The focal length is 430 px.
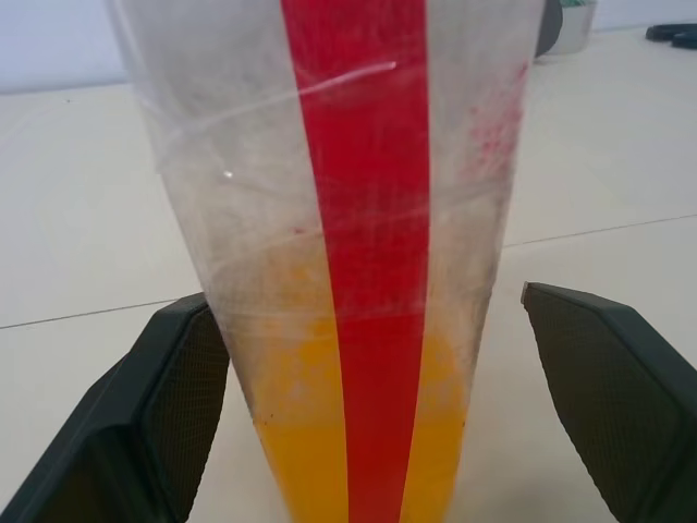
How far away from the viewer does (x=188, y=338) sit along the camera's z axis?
0.070m

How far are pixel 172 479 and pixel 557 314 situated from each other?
0.075 metres

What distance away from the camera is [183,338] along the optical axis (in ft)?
0.225

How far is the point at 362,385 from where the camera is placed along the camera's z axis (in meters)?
0.067

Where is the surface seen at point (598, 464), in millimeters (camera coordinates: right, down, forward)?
(42, 34, 73)

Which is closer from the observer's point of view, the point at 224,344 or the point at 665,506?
the point at 665,506

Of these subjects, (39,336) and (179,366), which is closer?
(179,366)

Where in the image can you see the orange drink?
(359,458)

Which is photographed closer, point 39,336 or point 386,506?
point 386,506

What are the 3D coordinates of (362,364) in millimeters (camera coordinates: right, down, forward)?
(2, 15, 66)

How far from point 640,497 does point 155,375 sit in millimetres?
73

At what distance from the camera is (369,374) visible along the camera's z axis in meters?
0.067

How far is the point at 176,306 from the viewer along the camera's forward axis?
0.249 ft

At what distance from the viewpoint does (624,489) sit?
0.066 m

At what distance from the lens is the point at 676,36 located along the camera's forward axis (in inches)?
19.08

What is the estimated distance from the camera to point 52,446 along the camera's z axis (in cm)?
5.6
